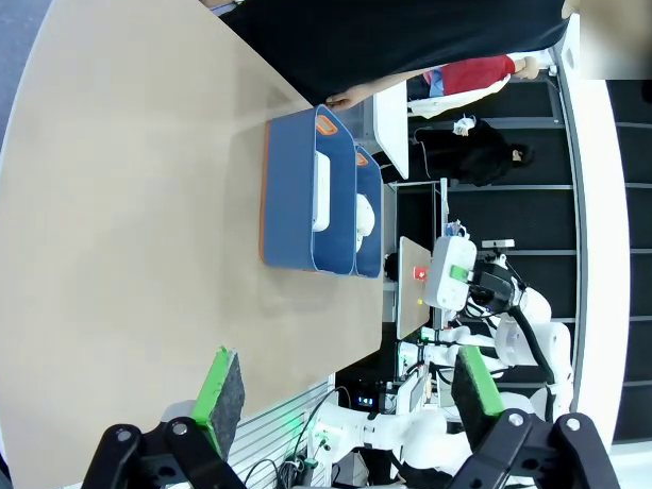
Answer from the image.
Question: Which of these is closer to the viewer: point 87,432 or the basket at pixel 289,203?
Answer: point 87,432

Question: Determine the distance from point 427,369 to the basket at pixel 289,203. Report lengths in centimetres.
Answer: 241.0 centimetres

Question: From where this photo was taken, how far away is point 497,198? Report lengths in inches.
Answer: 172.0 inches

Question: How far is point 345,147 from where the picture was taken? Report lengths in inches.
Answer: 29.9 inches

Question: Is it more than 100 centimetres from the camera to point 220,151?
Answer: no

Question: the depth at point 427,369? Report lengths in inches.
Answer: 104.1 inches

